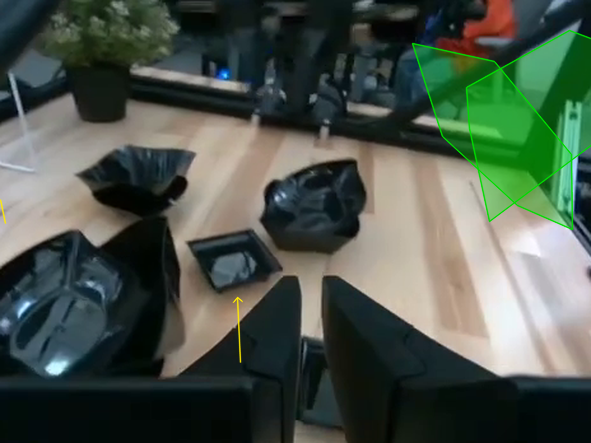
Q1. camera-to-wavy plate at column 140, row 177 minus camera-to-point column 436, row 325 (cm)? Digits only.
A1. 6.3

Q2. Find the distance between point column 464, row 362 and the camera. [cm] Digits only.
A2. 6.4

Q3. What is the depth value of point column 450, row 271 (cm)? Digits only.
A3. 39.2

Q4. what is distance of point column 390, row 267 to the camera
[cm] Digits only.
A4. 38.3

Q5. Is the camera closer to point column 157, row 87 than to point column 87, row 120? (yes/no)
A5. no

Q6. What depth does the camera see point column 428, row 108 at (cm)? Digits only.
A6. 60.6

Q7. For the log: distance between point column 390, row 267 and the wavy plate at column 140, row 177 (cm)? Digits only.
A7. 25.1

